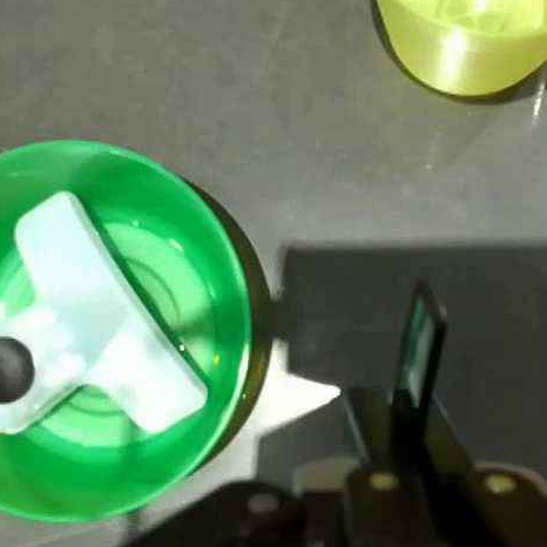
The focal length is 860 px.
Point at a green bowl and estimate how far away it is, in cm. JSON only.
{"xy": [76, 470], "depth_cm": 30.5}
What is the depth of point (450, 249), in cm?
29.8
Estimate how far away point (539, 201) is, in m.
0.293
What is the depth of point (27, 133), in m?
0.325
